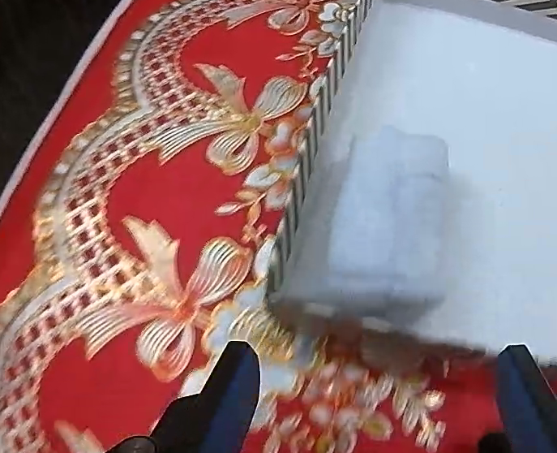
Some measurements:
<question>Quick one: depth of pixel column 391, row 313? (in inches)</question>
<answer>roughly 7.2 inches</answer>
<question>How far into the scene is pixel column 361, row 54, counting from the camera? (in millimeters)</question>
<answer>roughly 267 millimeters</answer>
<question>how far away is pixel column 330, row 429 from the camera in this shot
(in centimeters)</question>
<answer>roughly 19.0 centimeters</answer>
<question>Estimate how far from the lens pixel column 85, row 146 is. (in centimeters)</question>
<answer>roughly 26.8 centimeters</answer>
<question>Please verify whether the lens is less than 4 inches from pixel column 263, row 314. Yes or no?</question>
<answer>no</answer>
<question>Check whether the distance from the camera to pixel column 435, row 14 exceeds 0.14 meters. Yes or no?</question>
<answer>yes</answer>
